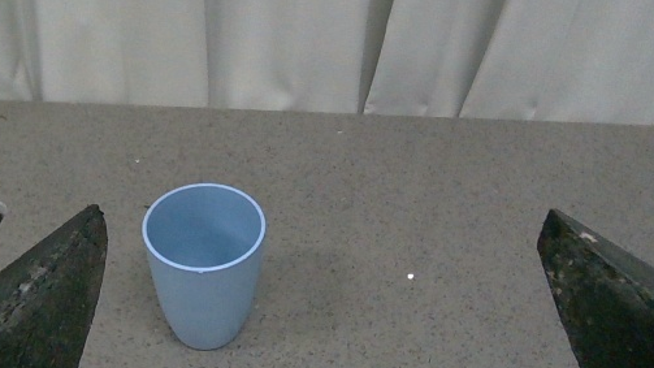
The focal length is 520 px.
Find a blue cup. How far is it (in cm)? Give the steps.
Pixel: (203, 232)
Opposite edges: (204, 184), (204, 349)
Size in pixels = 349 − 184 = 165 px
Real size ≈ 11.8 cm
Depth = focal length × real size ÷ size in pixels = 520 × 11.8 ÷ 165 = 37.2 cm
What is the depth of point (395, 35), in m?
0.593
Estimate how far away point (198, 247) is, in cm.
39.8
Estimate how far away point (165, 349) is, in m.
0.379
